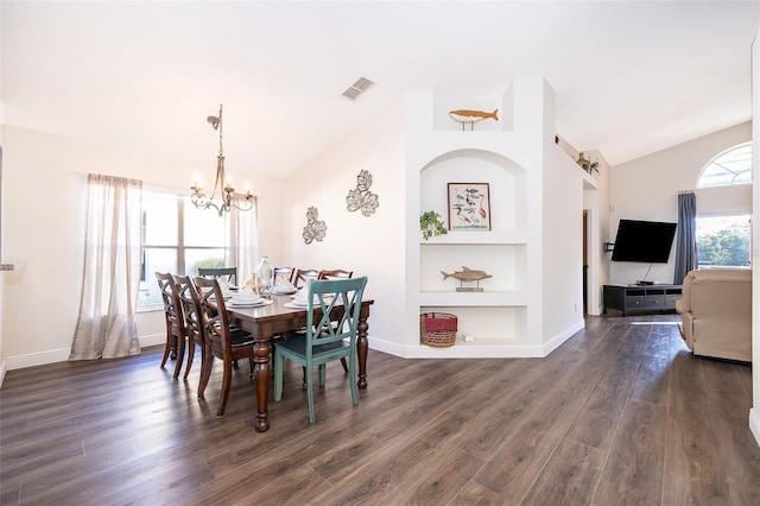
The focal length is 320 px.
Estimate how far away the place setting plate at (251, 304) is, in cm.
243.2
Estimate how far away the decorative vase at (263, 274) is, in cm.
290.2
